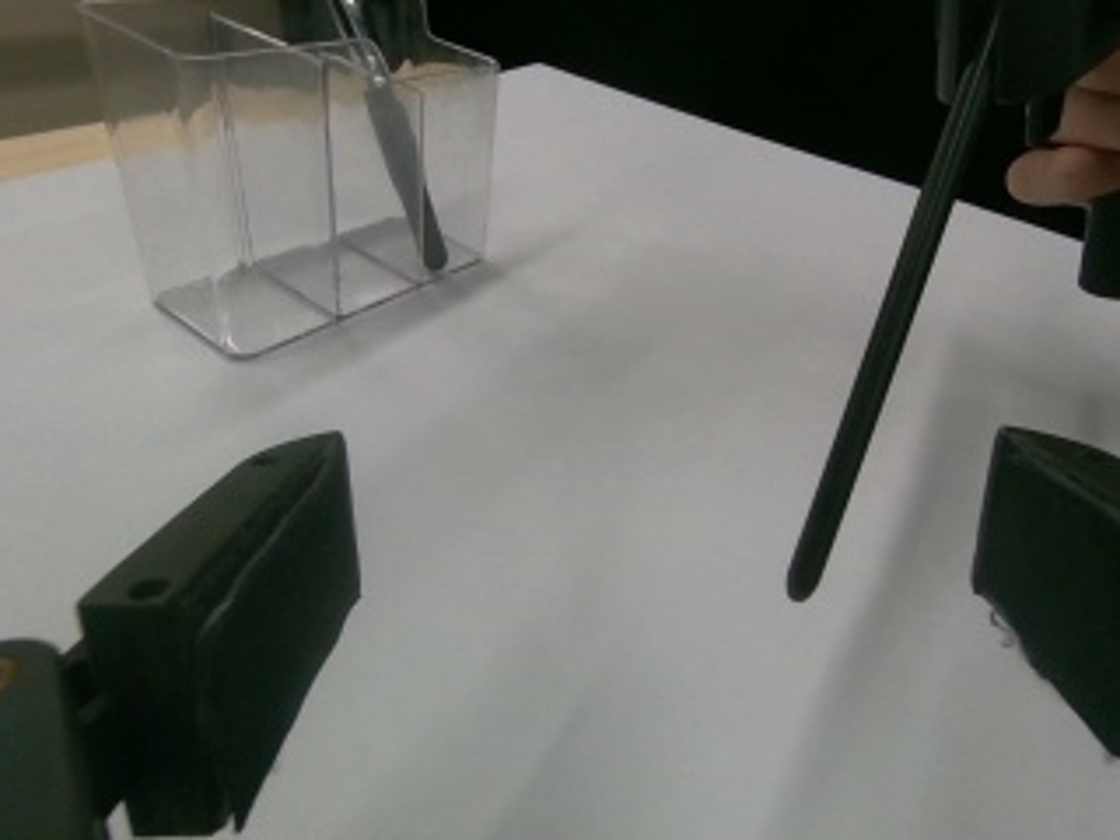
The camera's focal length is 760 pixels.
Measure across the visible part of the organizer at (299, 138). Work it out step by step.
Physical size ≈ 13.1 cm
Edges: (120, 178), (488, 178)
Apparent size = 488 - 120 = 368 px
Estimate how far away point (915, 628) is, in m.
0.213
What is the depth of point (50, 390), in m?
0.237
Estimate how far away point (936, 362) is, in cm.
33.3
